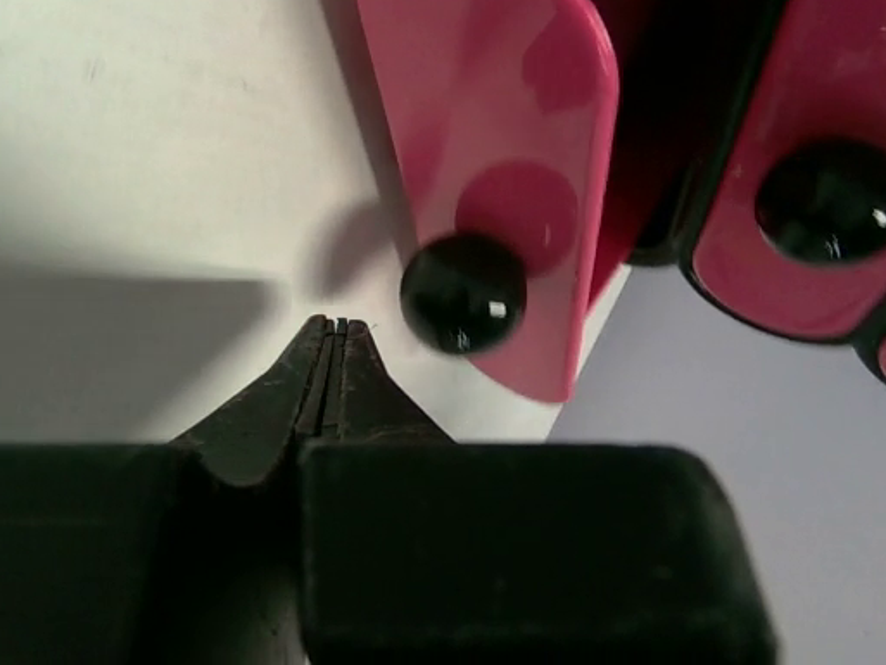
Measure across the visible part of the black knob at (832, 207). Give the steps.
Physical size ~ 2.9 cm
Endpoints: (832, 139), (832, 265)
Apparent size = 265 - 139 = 126 px
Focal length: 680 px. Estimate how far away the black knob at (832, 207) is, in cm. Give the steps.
Depth = focal length * physical size / apparent size = 680 * 2.9 / 126 = 15.7 cm
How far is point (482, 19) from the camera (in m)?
0.109
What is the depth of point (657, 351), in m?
0.636
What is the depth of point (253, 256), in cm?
14.6
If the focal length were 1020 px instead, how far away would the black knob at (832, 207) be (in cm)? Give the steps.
Depth = focal length * physical size / apparent size = 1020 * 2.9 / 126 = 23.5 cm
